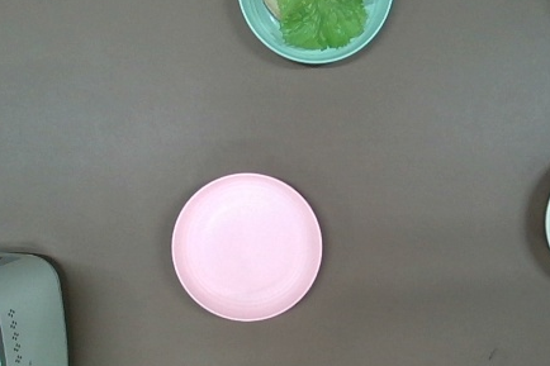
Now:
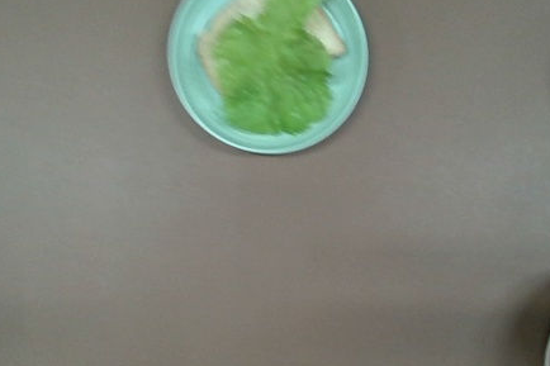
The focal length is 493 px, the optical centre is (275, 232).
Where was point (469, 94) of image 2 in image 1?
[478, 6]
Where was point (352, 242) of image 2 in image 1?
[388, 134]
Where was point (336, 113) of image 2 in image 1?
[370, 27]
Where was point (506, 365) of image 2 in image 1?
[514, 227]
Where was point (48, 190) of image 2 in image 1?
[142, 105]
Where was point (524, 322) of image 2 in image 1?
[527, 191]
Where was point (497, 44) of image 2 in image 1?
out of view
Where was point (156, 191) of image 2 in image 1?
[228, 101]
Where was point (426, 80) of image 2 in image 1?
out of view
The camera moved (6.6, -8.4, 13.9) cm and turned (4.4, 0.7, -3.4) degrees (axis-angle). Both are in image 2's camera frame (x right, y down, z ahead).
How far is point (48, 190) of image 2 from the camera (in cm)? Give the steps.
In image 1: (142, 105)
Lens distortion: small
With the camera's turn undone = (142, 105) rotated by (-4.4, -0.7, 3.4) degrees = (144, 137)
Shift in x = 144 - 48 = 96 px
Pixels from centre = 144 - 275 = -131 px
Depth = (focal length * move right - pixels from centre * move ahead) / shift = (493 * 6.6 - (-131) * 13.9) / 96 = (3253.8 - (-1820.9)) / 96 = 5074.7 / 96 = 52.9 cm
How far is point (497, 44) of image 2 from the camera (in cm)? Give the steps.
In image 1: out of view, so can't triangulate
Depth by eye ~ 52.6 cm
